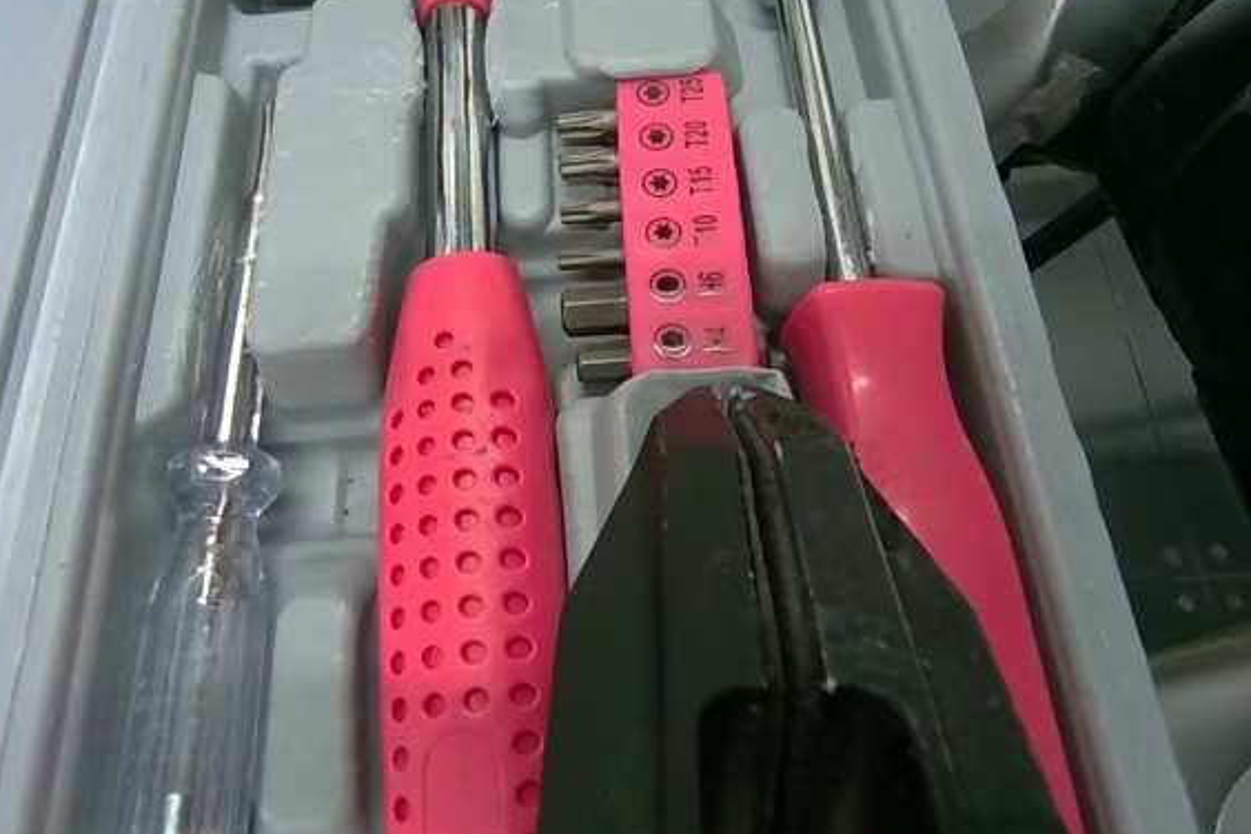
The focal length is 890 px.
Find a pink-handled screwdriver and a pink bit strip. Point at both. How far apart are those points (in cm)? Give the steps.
Pink-handled screwdriver: at (872, 373), depth ≈ 10.2 cm
Pink bit strip: at (670, 220), depth ≈ 11.7 cm
Difference across the image ≈ 3.0 cm
Depth difference = 11.7 − 10.2 = 1.5 cm
Total distance = √(difference across the image² + depth difference²) = √(3.0² + 1.5²) = 3.4 cm
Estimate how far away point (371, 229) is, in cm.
11.8
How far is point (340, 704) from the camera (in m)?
0.096
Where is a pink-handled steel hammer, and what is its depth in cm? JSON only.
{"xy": [462, 440], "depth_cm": 10.3}
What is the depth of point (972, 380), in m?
0.111
